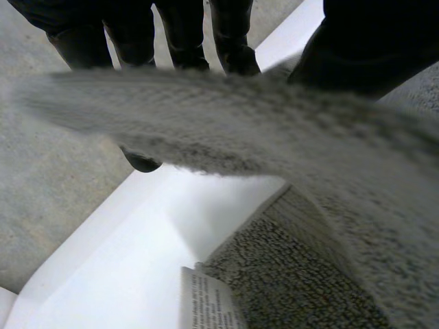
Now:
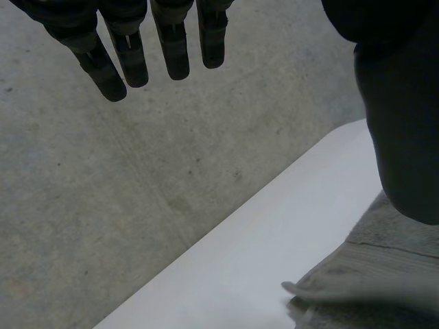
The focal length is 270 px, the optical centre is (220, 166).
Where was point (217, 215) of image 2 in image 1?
[263, 26]
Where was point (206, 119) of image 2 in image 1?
out of view
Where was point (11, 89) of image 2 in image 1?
out of view
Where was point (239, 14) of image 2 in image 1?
out of view
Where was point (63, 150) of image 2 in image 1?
out of view
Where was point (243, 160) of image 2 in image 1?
out of view
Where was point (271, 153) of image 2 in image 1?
out of view
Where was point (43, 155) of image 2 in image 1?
out of view
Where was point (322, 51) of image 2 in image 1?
out of view
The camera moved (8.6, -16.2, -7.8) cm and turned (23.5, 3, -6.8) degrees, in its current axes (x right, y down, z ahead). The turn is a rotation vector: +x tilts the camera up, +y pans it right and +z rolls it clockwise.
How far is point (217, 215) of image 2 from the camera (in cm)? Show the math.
Same point in image 1: (263, 26)
Lens distortion: small
With the camera's turn undone = (263, 26) rotated by (-23.5, -3, 6.8) degrees = (253, 152)
Parallax in y = 152 - 215 = -63 px
Pixels from centre = 152 - 166 = -14 px
Depth = (focal length * move down - pixels from centre * move ahead) / parallax = (270 * (-16.2) - (-14) * (-7.8)) / (-63) = (-4374 - 109.2) / (-63) = -4483.2 / (-63) = 71.2 cm
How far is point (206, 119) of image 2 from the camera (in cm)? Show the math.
Same point in image 1: out of view, so can't triangulate
Depth: about 71.9 cm
